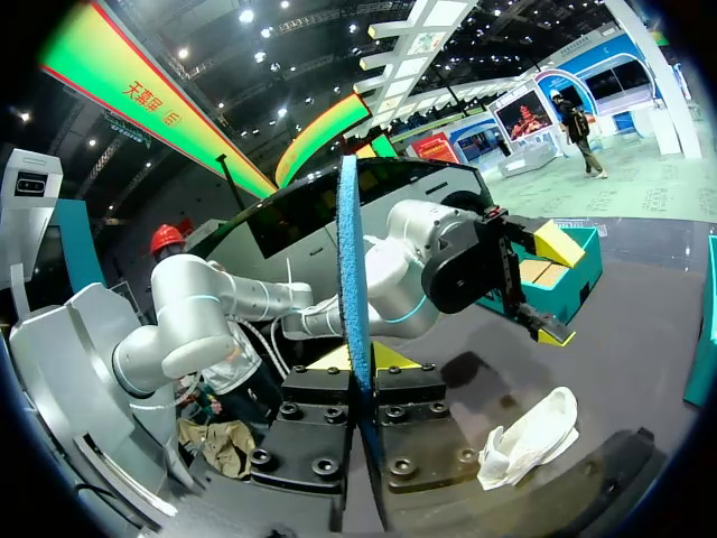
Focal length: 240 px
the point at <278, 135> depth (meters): 6.47
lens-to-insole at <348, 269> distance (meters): 0.09
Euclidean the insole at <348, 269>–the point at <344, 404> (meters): 0.05
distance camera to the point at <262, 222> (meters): 2.52
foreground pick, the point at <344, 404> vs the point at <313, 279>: point at <344, 404>
